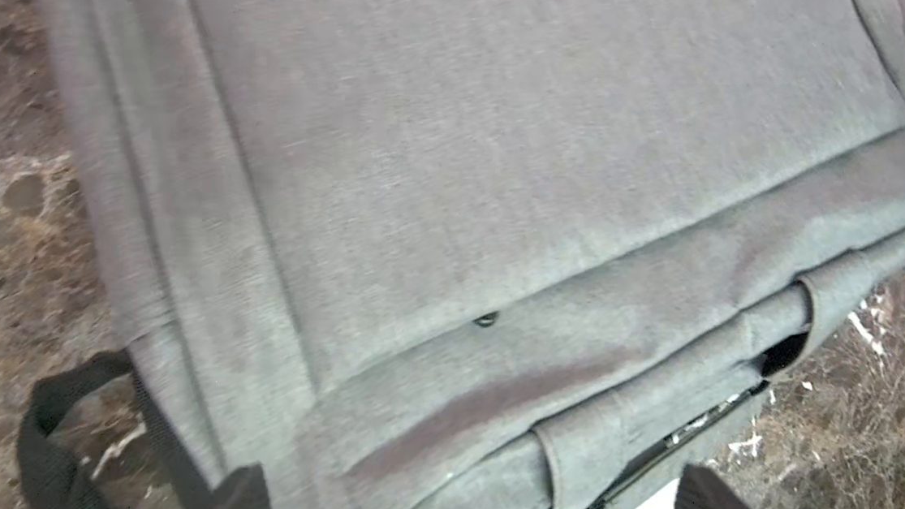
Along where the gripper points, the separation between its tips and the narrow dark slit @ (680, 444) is 11.1 cm.
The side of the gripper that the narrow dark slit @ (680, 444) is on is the right.
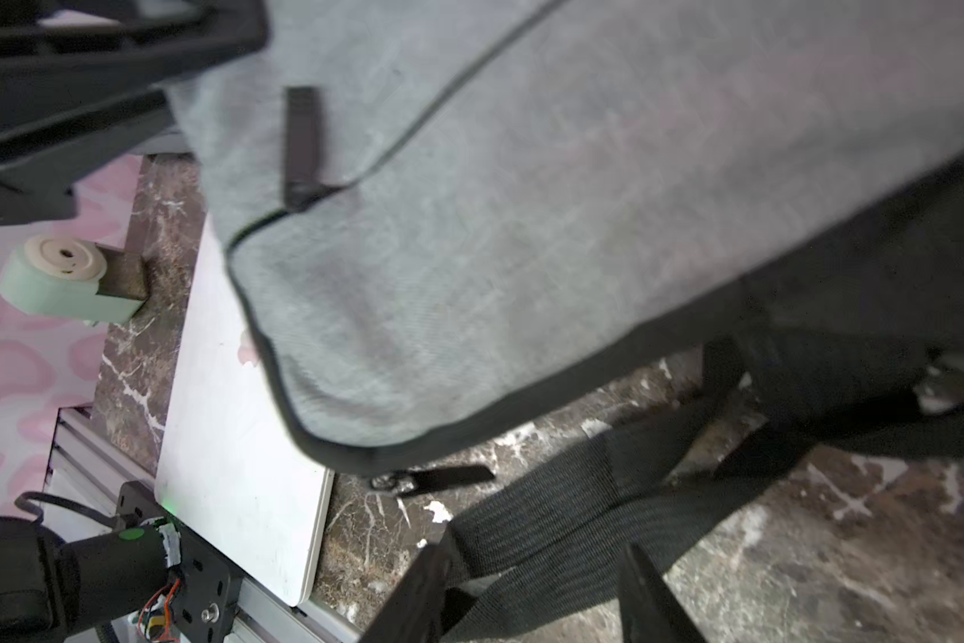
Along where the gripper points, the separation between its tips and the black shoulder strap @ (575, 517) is 7.2 cm.
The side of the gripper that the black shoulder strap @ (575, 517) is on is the right.
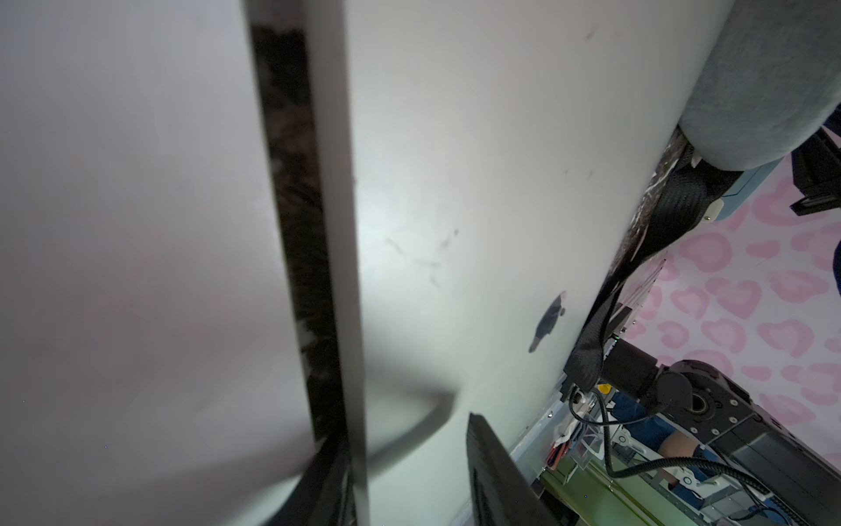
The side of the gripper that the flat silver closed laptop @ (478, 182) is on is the right.
